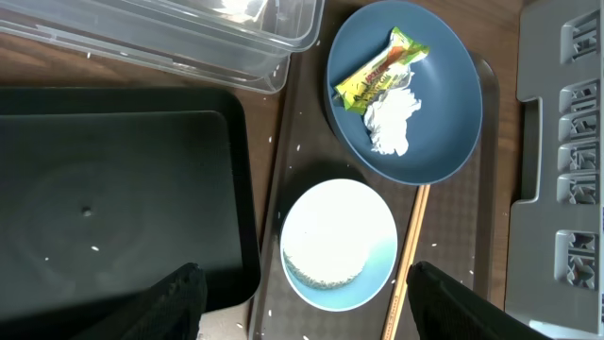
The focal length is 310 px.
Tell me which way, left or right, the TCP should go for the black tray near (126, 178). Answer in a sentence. To reach the black tray near (126, 178), the hand has to go left.
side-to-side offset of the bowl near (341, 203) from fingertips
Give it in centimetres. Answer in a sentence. The left/right displacement of the bowl near (341, 203) relative to the tool tip is 3.8 cm right.
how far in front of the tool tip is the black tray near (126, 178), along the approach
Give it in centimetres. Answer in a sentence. The forward offset of the black tray near (126, 178) from the gripper's fingertips along the tool axis is 16.7 cm.
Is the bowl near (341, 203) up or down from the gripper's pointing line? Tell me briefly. Shift down.
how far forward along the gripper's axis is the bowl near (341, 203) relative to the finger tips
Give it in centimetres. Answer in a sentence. The axial distance from the jaws to the bowl near (341, 203) is 19.7 cm.
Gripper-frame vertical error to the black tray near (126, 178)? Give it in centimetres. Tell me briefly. Move 5.3 cm down.
